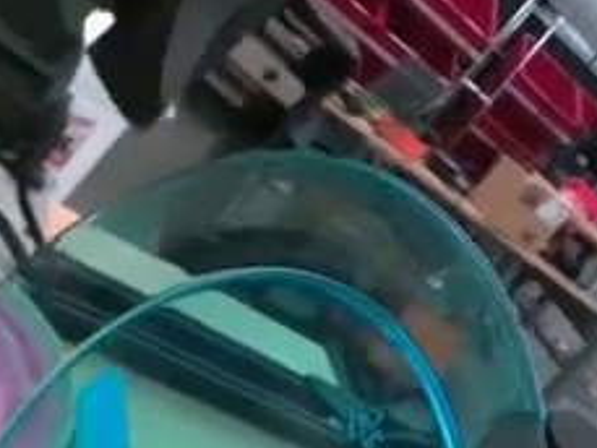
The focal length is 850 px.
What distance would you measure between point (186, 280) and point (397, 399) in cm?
4.8

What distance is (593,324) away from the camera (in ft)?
11.479

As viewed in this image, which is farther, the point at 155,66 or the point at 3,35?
the point at 3,35

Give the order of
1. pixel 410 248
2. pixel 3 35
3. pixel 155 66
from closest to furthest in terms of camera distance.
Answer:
1. pixel 410 248
2. pixel 155 66
3. pixel 3 35

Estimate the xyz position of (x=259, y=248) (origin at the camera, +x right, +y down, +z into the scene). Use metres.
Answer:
(-0.006, 0.005, 0.152)

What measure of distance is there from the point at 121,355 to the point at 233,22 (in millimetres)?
142

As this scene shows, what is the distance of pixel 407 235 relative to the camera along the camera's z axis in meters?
0.136

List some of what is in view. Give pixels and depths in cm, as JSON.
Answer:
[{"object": "plate", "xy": [246, 376], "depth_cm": 14.3}]

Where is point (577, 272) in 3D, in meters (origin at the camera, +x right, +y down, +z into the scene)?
(1.207, 0.204, 3.506)

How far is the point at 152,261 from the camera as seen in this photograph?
6.33 inches

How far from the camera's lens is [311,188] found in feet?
0.491

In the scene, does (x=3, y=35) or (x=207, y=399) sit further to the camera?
(x=3, y=35)

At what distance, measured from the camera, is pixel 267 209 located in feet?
0.502

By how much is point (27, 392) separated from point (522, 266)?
3.381 metres

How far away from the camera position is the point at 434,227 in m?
0.133

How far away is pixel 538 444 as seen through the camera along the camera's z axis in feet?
0.288

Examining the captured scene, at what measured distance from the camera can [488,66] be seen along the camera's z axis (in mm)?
4470

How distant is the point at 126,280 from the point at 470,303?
68 millimetres
